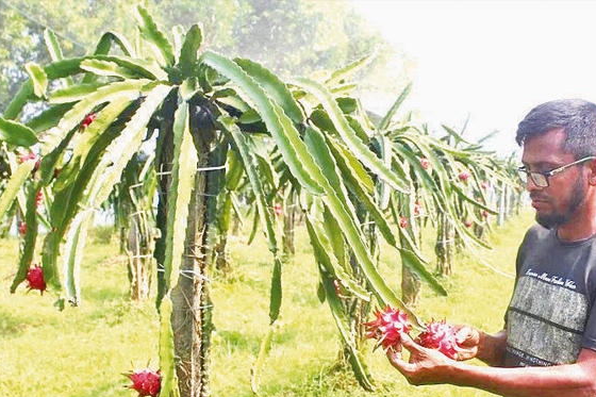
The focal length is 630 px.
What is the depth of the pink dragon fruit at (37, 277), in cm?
188.1
